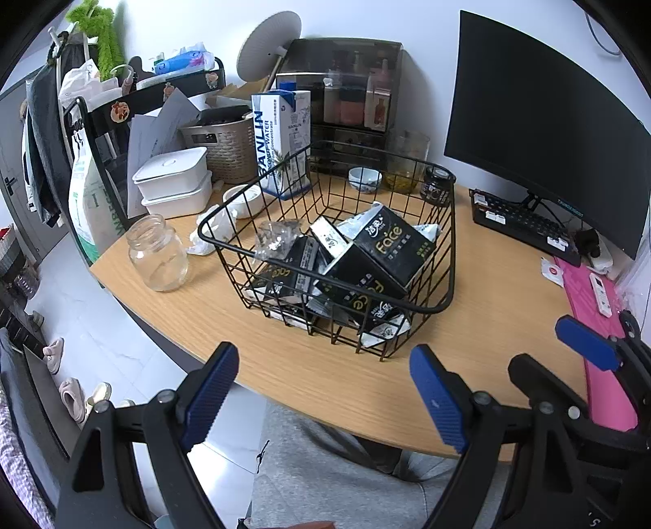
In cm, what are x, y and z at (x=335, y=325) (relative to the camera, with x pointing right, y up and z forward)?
(1.5, -5.3, 26.8)

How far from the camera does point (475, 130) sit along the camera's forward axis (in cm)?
30.2

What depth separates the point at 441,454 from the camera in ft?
0.564

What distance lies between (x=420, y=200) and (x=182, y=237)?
1.476 feet

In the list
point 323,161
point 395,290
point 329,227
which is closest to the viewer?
point 395,290

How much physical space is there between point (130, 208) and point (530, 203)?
2.986 ft

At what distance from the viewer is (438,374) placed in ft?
0.275

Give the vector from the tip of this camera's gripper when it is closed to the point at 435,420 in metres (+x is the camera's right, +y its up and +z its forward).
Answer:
(0.044, -0.021, -0.053)

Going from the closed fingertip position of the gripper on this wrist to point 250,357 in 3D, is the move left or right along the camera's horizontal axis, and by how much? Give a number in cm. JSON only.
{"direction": "left", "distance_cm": 7.4}

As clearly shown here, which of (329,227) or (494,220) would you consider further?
(494,220)

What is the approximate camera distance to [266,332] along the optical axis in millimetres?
262

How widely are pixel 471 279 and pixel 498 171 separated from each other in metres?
0.199

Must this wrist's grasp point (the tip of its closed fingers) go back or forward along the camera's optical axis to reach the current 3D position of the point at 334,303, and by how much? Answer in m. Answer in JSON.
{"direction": "forward", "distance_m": 0.065}

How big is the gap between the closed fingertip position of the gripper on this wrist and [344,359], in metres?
0.124

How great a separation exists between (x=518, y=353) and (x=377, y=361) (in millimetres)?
192

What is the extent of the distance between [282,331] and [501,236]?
0.439 metres

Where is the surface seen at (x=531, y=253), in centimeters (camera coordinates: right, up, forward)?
(41.5, 4.7, 36.6)

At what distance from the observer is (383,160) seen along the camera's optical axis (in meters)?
0.451

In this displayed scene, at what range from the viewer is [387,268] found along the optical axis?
204mm

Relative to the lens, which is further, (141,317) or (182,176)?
(182,176)

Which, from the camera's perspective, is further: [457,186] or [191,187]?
[457,186]

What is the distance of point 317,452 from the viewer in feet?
0.984

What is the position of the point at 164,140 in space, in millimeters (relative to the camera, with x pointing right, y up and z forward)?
(-337, 292, 398)

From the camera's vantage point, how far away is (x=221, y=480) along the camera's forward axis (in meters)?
0.642

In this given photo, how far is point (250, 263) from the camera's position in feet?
1.089

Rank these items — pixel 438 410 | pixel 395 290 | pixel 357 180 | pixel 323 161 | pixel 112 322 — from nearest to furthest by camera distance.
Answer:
pixel 438 410
pixel 395 290
pixel 357 180
pixel 323 161
pixel 112 322

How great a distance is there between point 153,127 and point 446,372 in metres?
0.587
